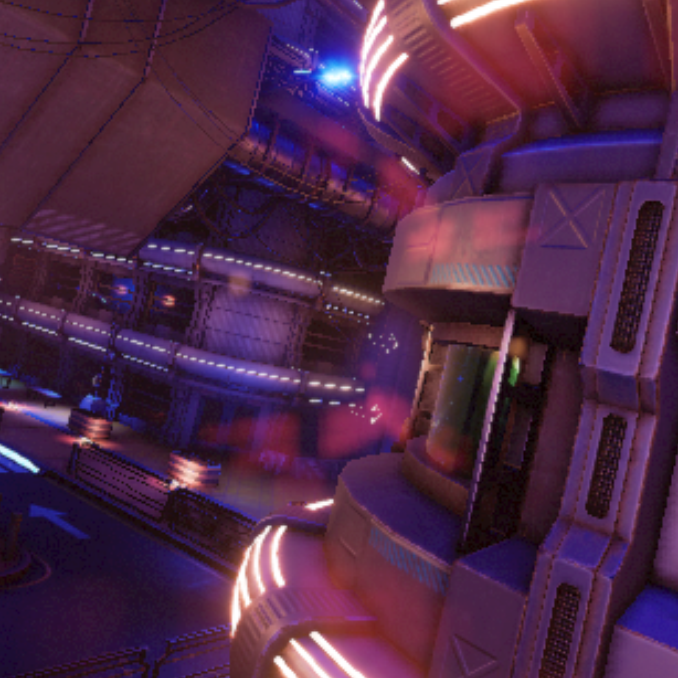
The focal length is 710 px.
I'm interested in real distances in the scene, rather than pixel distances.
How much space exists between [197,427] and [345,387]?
7.52m

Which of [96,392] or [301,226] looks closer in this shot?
[301,226]

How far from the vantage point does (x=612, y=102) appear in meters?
4.27

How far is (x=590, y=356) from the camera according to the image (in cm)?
362

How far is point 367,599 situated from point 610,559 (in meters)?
1.98

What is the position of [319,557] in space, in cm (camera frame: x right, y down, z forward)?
(-14, 185, 610)

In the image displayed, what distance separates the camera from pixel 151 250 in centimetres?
3527

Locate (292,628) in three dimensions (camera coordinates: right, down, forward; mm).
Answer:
(-269, 1795, 4489)

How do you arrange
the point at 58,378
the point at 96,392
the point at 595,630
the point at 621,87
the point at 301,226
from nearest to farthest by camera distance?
the point at 595,630, the point at 621,87, the point at 301,226, the point at 96,392, the point at 58,378

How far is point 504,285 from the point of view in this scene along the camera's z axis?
14.2ft

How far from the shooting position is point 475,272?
180 inches

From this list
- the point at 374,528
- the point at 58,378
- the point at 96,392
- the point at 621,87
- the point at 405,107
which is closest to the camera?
the point at 621,87

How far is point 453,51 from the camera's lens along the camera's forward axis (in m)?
4.62

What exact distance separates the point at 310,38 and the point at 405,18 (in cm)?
3933

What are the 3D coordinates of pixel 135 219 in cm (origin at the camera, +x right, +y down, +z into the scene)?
(-499, -300, 1805)

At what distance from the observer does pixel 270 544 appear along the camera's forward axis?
20.4ft

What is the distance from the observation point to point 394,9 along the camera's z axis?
4.79 metres

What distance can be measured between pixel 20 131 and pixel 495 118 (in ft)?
41.1

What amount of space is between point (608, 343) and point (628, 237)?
0.57 metres

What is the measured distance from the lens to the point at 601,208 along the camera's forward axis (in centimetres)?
372

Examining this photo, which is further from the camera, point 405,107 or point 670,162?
point 405,107

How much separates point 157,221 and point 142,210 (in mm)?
614

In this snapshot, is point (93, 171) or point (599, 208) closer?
point (599, 208)
